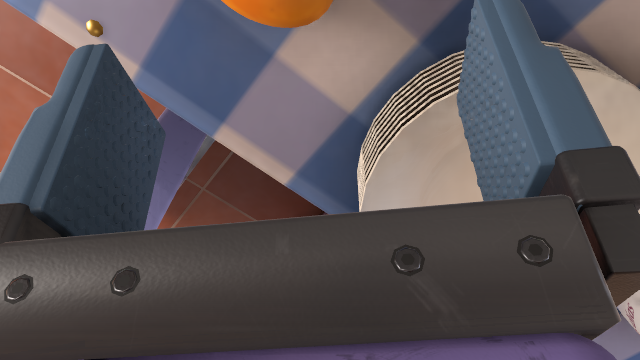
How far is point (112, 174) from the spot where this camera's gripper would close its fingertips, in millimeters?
57

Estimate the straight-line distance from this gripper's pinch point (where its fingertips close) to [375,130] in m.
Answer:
0.130

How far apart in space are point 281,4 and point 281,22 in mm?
13

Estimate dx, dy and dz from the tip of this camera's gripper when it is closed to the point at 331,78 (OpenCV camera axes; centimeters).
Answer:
(1.4, -3.1, 13.7)

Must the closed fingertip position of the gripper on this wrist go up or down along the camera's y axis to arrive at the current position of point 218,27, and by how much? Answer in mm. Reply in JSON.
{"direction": "up", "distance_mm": 56}

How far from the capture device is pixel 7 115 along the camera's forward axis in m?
1.144

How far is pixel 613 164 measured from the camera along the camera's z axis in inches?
2.90

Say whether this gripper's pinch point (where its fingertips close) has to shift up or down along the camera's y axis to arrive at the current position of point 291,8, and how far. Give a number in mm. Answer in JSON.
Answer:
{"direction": "up", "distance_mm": 42}

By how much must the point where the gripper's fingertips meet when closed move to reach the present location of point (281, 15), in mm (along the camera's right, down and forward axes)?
(-10, -40, 62)

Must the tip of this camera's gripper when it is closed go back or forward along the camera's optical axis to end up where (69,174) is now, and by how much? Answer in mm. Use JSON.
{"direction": "back", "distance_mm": 32}

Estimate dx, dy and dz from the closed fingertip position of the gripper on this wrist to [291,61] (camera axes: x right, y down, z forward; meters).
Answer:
(-0.010, -0.039, 0.132)

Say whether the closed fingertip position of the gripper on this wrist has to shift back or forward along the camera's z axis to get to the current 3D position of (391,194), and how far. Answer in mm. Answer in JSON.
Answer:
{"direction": "forward", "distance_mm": 119}

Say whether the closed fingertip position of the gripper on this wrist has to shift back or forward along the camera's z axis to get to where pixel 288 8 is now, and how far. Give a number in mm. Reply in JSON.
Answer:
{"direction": "forward", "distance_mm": 58}

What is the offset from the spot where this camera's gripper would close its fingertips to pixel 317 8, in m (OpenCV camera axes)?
(0.006, -0.044, 0.064)

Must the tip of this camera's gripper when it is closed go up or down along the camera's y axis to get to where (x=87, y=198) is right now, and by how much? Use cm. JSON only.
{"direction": "down", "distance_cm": 3.5}

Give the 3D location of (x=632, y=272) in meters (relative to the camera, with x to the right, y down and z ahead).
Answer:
(0.047, 0.014, 0.066)

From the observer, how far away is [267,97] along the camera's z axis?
0.896 ft

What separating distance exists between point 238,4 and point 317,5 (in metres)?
0.034

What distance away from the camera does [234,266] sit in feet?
0.219

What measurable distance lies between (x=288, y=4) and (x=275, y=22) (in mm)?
15
